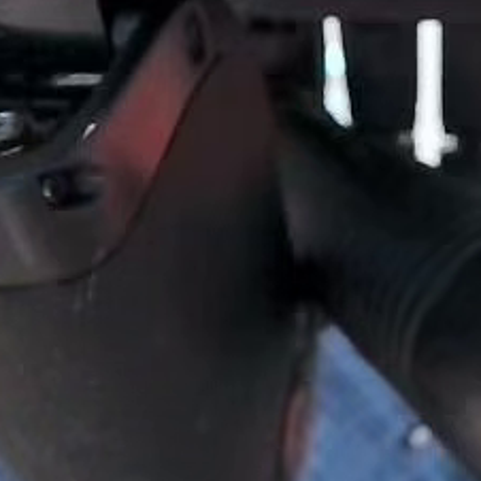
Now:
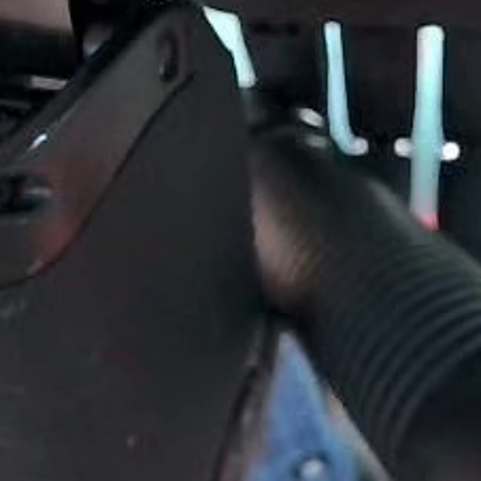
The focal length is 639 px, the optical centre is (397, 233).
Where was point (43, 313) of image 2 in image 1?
on the gripper
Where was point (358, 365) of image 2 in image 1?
on the gripper
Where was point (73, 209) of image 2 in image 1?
on the gripper
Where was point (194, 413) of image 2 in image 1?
on the gripper
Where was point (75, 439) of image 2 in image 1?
on the gripper
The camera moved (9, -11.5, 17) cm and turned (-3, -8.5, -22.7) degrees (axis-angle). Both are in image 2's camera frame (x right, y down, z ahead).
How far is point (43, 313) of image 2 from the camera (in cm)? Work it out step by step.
In image 1: it moves with the camera, so can't triangulate
Depth ≈ 6.3 cm
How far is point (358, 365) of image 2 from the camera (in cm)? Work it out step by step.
In image 1: it moves with the camera, so can't triangulate
Depth ≈ 8.1 cm
